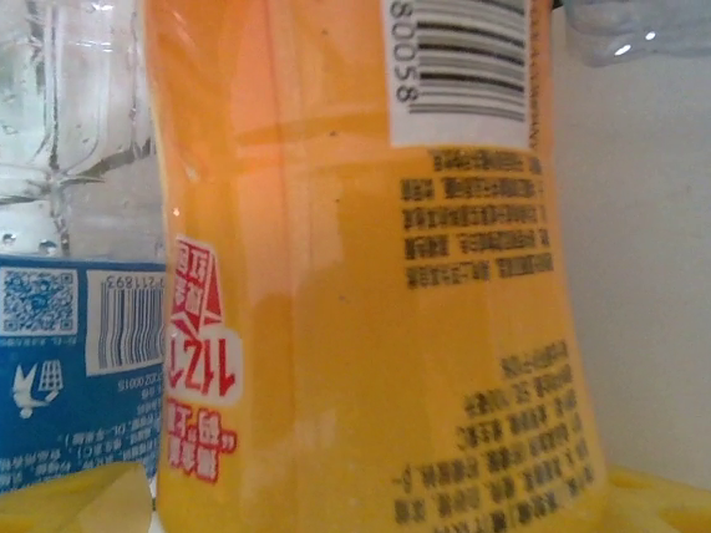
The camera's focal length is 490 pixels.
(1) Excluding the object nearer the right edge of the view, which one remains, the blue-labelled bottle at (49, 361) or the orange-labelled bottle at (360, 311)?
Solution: the blue-labelled bottle
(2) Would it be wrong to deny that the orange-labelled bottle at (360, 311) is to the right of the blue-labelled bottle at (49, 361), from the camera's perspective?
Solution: yes
